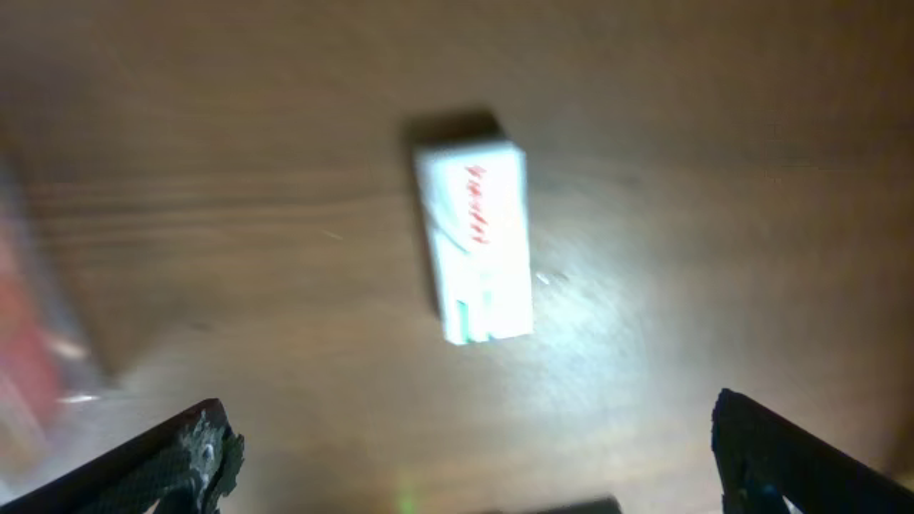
wrist cam up-down from the tool axis to the white Panadol box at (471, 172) = up by 10mm
the white Panadol box lateral position vs fingertips = right by 9mm
the white Panadol box camera depth = 244mm
